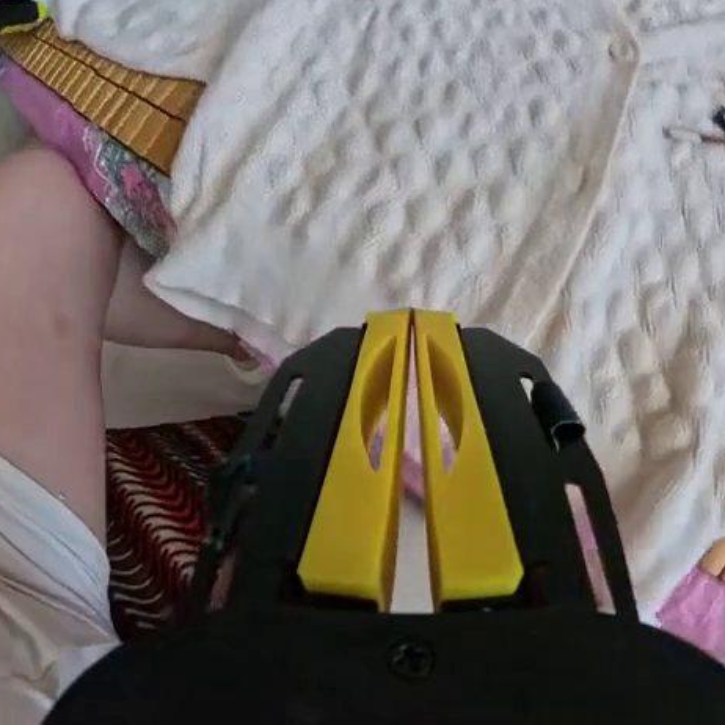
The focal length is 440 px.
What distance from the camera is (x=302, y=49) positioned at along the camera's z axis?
0.251 metres

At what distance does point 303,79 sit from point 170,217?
0.446ft

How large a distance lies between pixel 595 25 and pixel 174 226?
0.335 meters

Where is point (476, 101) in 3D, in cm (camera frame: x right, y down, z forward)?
(6.8, -16.0, 23.3)

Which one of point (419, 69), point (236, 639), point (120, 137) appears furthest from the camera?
point (120, 137)

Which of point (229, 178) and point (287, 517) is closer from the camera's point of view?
point (287, 517)

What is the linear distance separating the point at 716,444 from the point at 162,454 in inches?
18.97

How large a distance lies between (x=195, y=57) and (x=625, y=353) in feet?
1.222

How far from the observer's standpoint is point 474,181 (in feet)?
0.758

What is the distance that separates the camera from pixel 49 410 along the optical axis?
0.279m

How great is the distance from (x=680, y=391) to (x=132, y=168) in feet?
1.336

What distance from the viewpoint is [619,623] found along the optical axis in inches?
1.84

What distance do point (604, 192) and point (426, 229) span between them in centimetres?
10.6

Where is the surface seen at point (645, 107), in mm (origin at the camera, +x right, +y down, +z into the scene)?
(178, -159, 210)

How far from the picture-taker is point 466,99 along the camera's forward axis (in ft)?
0.770

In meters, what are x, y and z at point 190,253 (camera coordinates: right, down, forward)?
(-0.109, -0.066, 0.261)

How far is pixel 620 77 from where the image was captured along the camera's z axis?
0.700 feet

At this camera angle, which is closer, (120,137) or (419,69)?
(419,69)

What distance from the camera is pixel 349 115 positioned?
0.815 ft

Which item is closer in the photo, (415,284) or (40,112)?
(415,284)

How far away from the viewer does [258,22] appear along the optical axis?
0.819 feet

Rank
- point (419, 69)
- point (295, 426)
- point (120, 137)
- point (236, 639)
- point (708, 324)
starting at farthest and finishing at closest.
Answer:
1. point (120, 137)
2. point (419, 69)
3. point (708, 324)
4. point (295, 426)
5. point (236, 639)

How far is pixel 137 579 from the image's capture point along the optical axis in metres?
0.309
